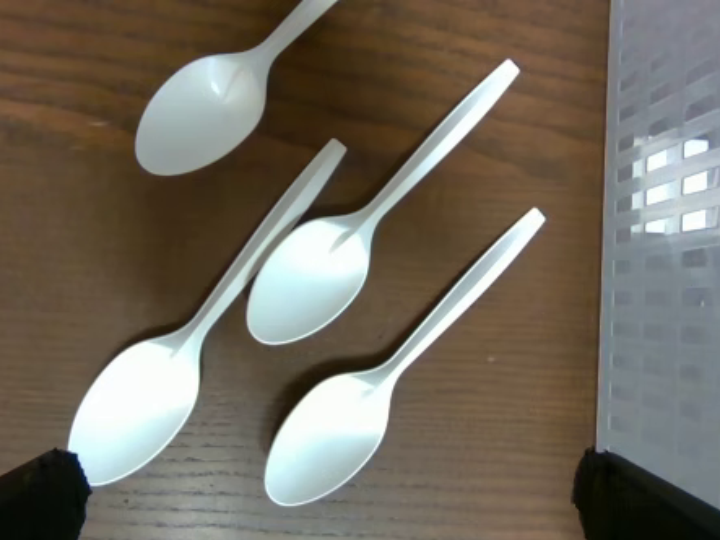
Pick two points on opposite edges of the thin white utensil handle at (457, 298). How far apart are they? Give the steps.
Actual span ≈ 10.1 cm
Endpoints: (386, 370), (542, 214)
Span in pixels = √((542 − 386)² + (370 − 214)²) = 221 px
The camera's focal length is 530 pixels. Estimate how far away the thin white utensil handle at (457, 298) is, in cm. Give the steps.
Depth = focal length × actual span ÷ span in pixels = 530 × 10.1 ÷ 221 = 24.2 cm
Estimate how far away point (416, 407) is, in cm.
22.8
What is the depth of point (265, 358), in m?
0.219
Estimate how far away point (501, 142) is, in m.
0.236
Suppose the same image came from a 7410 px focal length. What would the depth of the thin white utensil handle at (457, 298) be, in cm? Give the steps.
Depth = focal length × actual span ÷ span in pixels = 7410 × 10.1 ÷ 221 = 338.6 cm
